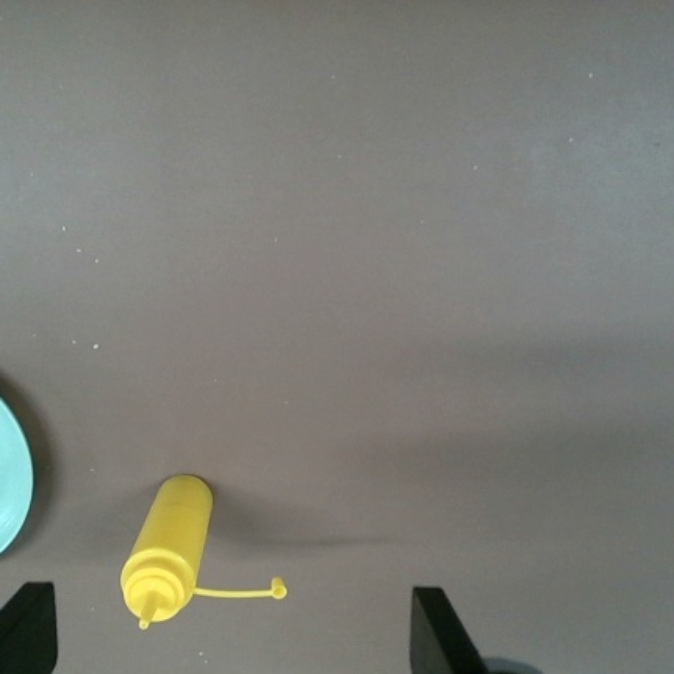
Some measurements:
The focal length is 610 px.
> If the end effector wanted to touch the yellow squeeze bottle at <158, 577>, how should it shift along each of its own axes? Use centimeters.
It's 6.2 centimeters left, 8.8 centimeters down and 20.3 centimeters forward in the gripper's frame.
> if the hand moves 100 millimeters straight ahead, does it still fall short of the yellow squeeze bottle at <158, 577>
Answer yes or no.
Yes
